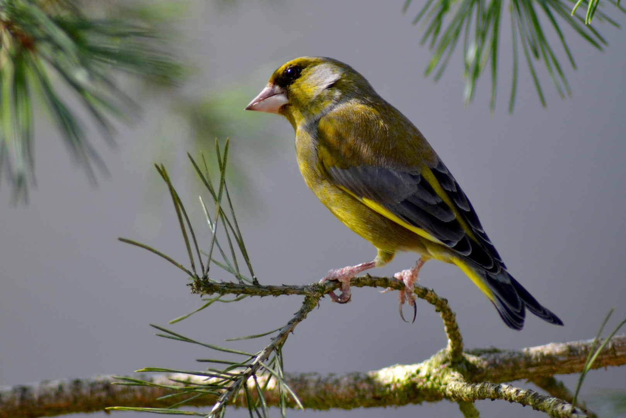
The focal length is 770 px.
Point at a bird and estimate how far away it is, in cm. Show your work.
Position in the image: (386, 182)
Endpoints: (278, 69), (521, 327)
Size in the image = sqrt((521 - 278)^2 + (327 - 69)^2) = 354 px
Real size ≈ 13.2 cm
Distance = focal length * real size / size in the image = 770 * 13.2 / 354 = 28.7 cm
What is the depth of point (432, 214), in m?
0.275
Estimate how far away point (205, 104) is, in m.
0.357
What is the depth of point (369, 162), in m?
0.286
